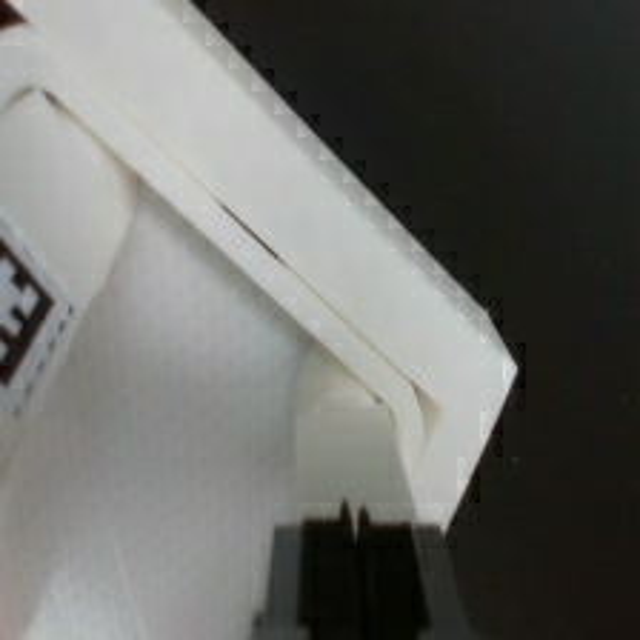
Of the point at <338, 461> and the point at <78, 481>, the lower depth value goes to the point at <338, 461>.
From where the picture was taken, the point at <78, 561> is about 0.196 m away.
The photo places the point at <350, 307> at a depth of 0.152 m.
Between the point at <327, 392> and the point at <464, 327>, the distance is 0.050 m.
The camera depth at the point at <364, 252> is 0.148 m.
